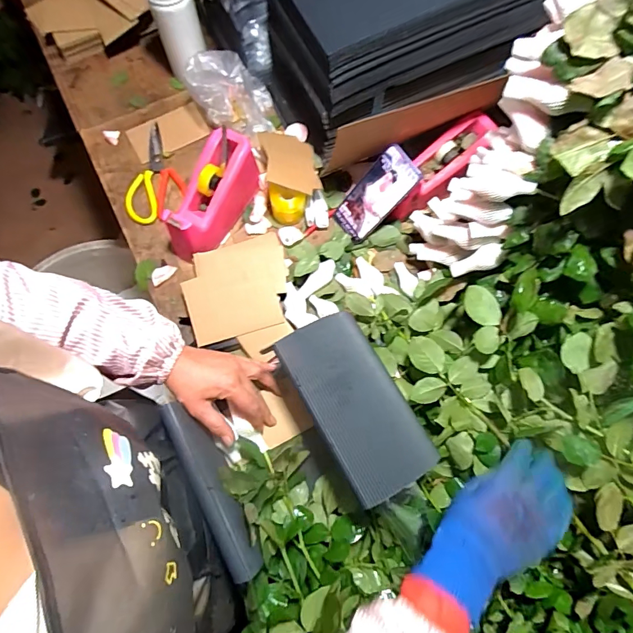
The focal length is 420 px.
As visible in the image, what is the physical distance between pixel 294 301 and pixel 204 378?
0.725ft

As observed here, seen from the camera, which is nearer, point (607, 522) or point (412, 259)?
point (607, 522)

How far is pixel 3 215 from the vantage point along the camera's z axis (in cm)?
167.2

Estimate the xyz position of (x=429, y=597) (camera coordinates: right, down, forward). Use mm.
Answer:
(102, 252, 376)

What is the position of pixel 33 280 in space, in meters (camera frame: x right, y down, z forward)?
(-0.302, -0.038, 0.446)

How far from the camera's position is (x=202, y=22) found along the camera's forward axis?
0.924 m

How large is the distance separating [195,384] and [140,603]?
0.917ft

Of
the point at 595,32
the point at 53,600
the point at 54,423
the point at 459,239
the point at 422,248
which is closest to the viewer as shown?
the point at 53,600

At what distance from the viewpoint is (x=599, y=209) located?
1.538ft

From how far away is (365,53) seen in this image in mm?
579

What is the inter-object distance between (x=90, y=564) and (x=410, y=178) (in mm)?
607

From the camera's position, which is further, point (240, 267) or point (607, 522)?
point (240, 267)

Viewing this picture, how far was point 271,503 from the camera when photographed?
54.3 cm

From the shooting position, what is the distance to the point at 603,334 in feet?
1.722

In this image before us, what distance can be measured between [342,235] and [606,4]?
0.440 metres

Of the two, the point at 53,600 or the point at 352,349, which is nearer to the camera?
the point at 53,600

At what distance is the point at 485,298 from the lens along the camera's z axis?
0.551 meters

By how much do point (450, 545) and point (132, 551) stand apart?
31.7 cm

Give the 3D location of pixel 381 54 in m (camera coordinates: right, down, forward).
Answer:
(0.091, -0.368, 0.588)

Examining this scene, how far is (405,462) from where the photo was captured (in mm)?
464

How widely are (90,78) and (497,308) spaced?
922mm

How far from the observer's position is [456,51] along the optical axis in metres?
0.652

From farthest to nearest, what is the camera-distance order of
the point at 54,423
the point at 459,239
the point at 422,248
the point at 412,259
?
the point at 412,259 → the point at 422,248 → the point at 459,239 → the point at 54,423
